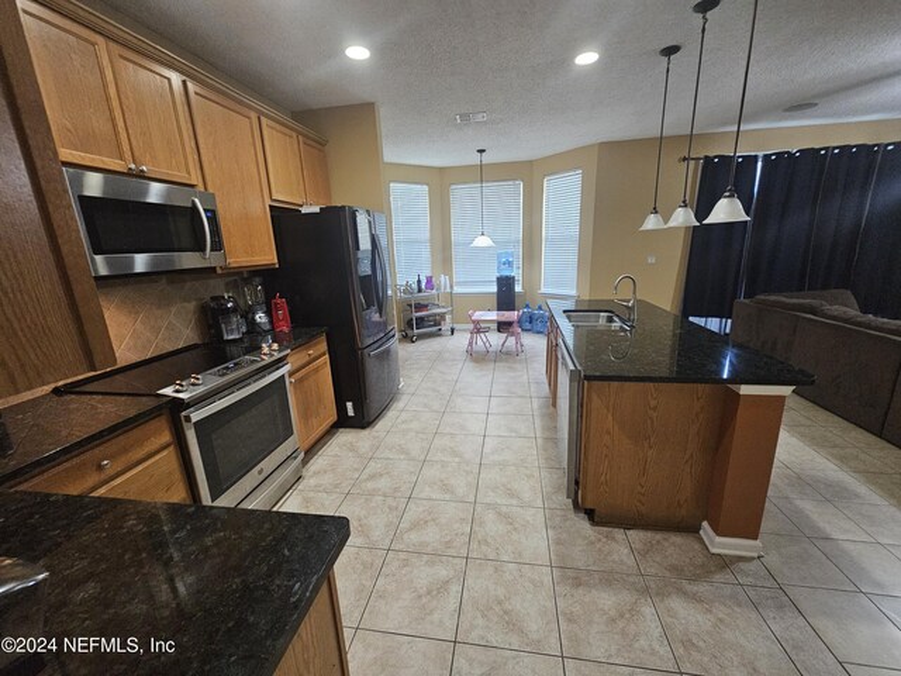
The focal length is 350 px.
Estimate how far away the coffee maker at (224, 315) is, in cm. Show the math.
Edge pixels: (224, 294), (224, 341)
Physical span ≈ 30.5 cm
Span in pixels = 341 - 294 = 47 px
Depth = focal length * physical span / span in pixels = 350 * 30.5 / 47 = 227.1 cm
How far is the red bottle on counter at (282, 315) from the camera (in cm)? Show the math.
Edge pixels: (279, 293), (282, 333)
Physical span ≈ 28.6 cm
Span in pixels = sqrt((282 - 279)^2 + (333 - 293)^2) = 40 px
Depth = focal length * physical span / span in pixels = 350 * 28.6 / 40 = 250.2 cm
